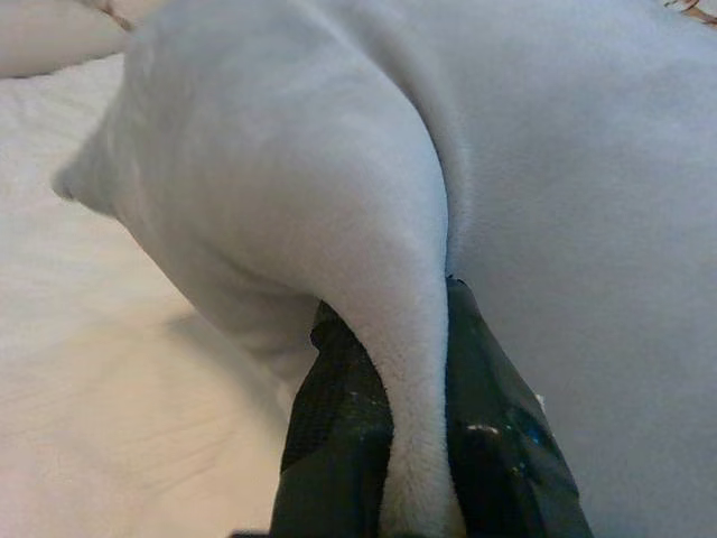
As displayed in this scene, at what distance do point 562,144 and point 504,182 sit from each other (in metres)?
0.02

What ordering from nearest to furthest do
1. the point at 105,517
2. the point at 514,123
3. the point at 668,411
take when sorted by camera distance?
the point at 668,411
the point at 514,123
the point at 105,517

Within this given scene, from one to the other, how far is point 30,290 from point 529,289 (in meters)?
0.49

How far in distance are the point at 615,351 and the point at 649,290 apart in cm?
1.5

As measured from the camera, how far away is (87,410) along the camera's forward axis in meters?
0.33

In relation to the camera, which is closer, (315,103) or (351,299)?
(351,299)

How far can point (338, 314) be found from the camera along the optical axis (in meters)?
0.07

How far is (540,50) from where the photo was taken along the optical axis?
0.368 ft

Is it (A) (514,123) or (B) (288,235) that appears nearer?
(B) (288,235)

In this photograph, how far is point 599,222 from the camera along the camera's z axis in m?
0.10

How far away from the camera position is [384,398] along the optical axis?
0.06m

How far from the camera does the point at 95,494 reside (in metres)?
0.29

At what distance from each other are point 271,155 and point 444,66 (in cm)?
5.4

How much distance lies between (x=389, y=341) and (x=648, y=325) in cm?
6.0

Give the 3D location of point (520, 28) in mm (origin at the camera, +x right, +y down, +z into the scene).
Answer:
(40, -62, 115)

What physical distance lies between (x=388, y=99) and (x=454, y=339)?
0.06 metres

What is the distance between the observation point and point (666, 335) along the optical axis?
8.9cm

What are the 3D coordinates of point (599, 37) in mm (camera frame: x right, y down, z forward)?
(62, -61, 118)

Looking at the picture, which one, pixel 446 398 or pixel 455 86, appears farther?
pixel 455 86

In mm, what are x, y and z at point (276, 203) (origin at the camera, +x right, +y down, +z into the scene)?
(-15, -12, 81)

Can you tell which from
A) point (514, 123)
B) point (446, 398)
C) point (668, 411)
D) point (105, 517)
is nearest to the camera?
point (446, 398)

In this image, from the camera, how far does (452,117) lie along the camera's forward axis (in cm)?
10.7

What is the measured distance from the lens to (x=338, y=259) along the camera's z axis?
2.72 inches
